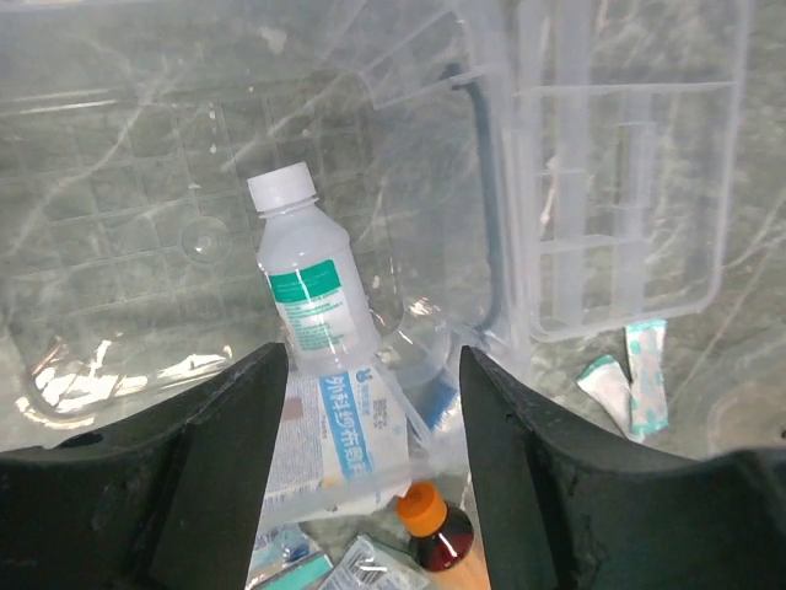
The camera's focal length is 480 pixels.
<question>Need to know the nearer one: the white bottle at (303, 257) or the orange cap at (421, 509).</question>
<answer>The white bottle.</answer>
